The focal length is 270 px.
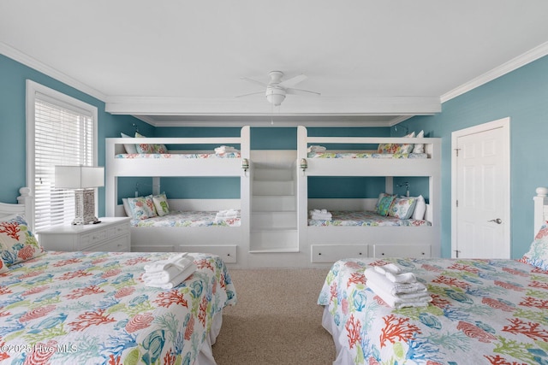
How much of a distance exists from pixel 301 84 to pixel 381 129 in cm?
263

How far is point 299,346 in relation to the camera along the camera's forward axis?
6.70 feet

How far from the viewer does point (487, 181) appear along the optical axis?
3.06 meters

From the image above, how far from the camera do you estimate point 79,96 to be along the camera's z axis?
3350 millimetres

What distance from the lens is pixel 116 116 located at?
163 inches

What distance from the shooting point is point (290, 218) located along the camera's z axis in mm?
4113

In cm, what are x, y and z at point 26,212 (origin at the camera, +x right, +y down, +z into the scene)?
(-228, 28, 252)

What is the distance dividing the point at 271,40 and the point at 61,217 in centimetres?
299

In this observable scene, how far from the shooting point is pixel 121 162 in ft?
12.6

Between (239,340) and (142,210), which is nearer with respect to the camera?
(239,340)

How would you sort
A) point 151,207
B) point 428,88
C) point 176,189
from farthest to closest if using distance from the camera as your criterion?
point 176,189
point 151,207
point 428,88

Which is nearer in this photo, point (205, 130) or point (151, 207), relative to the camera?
point (151, 207)

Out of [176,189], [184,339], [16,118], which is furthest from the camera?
[176,189]

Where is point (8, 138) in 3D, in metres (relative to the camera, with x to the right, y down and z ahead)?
(-2.36, -0.40, 2.44)

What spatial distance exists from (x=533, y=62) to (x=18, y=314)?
13.4 feet

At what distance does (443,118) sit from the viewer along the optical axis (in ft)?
12.6

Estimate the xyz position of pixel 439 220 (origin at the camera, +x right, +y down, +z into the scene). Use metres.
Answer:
(2.33, 0.53, 3.85)

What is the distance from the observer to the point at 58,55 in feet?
8.43

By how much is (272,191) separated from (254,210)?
1.92 feet

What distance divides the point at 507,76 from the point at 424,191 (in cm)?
185

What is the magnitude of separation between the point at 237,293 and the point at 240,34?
2.53 meters

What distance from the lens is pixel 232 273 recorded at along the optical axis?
3600 mm

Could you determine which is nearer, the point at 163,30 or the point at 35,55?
the point at 163,30
